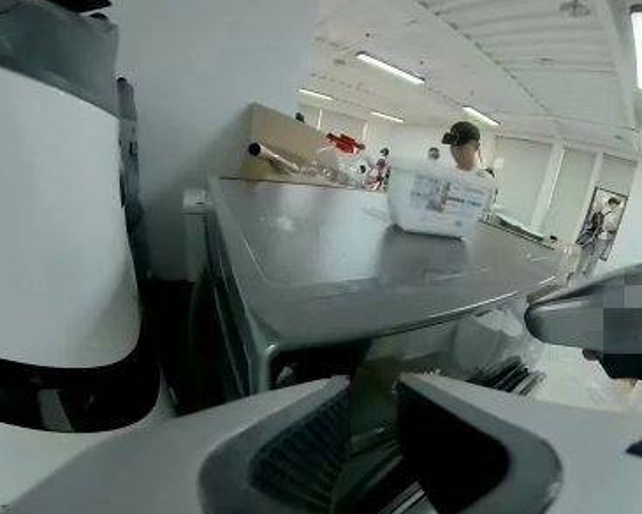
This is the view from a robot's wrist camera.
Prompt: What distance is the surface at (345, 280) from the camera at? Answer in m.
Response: 0.19 m

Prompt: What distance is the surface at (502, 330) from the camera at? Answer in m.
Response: 0.21 m

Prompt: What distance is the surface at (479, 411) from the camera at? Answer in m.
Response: 0.07 m

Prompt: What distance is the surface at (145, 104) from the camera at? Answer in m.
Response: 1.04 m

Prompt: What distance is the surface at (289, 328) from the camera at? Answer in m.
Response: 0.13 m

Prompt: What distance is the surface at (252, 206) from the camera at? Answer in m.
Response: 0.35 m

